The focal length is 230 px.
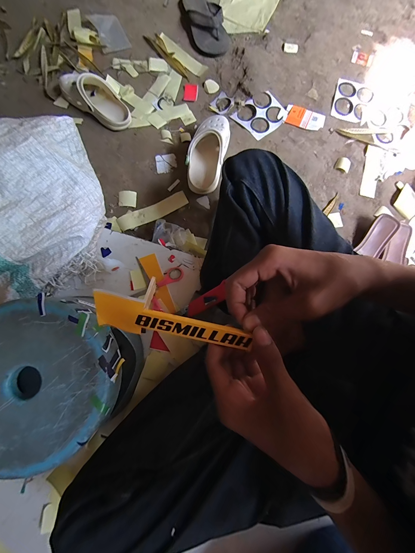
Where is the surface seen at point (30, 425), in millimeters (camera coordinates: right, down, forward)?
(-232, 195, 301)

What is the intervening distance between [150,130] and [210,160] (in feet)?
0.77

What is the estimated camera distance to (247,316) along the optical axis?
222 millimetres

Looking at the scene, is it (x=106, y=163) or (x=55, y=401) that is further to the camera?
(x=106, y=163)

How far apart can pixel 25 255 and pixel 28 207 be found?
82 millimetres

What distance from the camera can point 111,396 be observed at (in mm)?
323

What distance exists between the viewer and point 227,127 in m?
0.65

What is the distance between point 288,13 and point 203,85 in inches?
14.61

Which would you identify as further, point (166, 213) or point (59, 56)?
point (59, 56)

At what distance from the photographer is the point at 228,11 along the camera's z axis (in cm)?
78.2

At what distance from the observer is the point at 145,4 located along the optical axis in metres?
0.80

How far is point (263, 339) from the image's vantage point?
21.3 centimetres

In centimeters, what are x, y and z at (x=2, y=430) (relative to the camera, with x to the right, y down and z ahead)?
(-26.3, 19.8, 29.7)

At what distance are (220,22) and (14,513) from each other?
1360mm

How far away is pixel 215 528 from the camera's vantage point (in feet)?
1.01

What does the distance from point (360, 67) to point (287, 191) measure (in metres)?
0.69

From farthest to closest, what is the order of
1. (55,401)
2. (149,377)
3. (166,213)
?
(166,213), (149,377), (55,401)

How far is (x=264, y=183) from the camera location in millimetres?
413

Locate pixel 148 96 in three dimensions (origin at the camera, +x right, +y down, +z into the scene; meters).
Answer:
(-0.192, -0.587, 0.752)

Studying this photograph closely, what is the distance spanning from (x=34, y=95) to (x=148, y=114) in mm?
348

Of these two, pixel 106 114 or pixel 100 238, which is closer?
pixel 100 238

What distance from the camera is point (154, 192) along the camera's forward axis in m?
0.65

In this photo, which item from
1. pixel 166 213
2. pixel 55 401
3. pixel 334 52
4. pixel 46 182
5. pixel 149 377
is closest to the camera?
pixel 55 401
